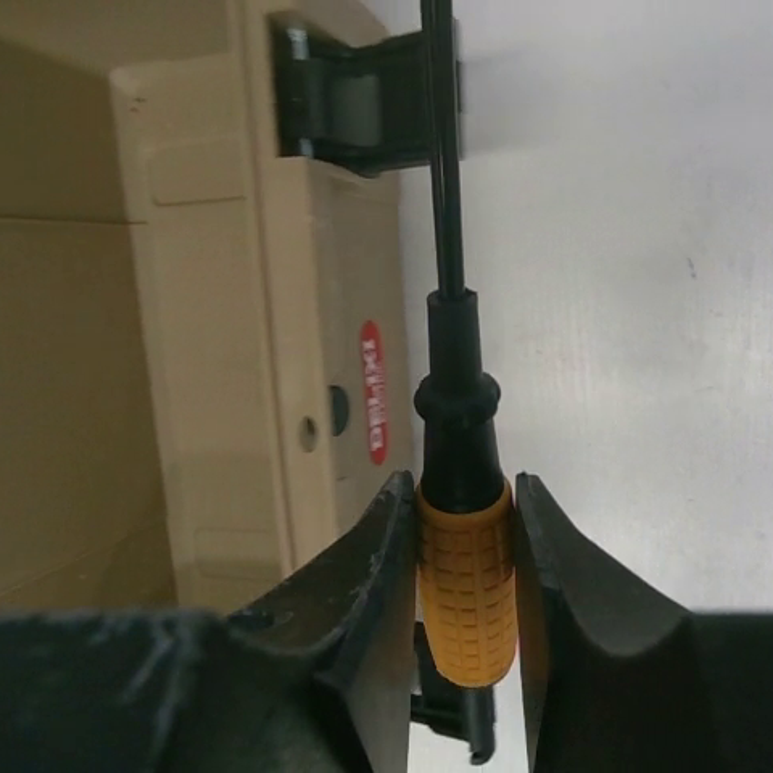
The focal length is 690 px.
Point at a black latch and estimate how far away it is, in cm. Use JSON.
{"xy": [348, 89], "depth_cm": 27.6}
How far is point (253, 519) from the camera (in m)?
0.48
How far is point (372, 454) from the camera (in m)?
0.33
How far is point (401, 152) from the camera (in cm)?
27.5
